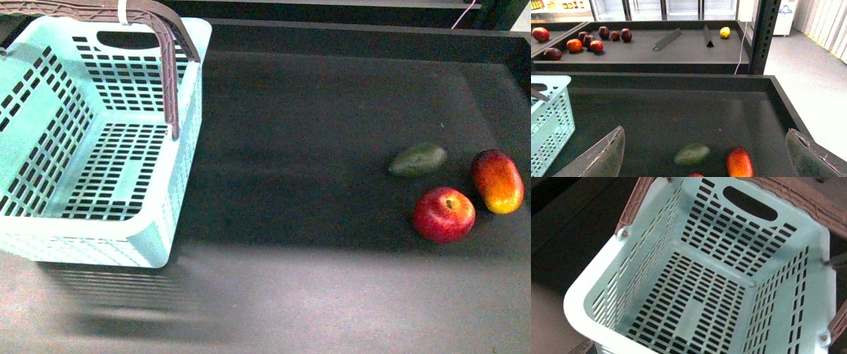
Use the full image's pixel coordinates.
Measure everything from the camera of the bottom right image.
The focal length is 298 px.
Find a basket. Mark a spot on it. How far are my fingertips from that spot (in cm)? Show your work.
Where the fingertips would meet: at (715, 349), depth ~ 10.2 cm
Basket: at (585, 307), depth ~ 29.1 cm
Ahead = object depth - fingertip depth = 29.1 - 10.2 = 18.9 cm
Right of the fingertips ~ -11.1 cm
Down from the fingertips ~ -0.1 cm
Total distance = sqrt(ahead**2 + right**2 + down**2) = sqrt(18.9**2 + (-11.1)**2 + (-0.1)**2) = 21.9 cm
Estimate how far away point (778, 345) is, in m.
0.425
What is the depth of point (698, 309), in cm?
55.3
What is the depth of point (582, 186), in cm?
63.1
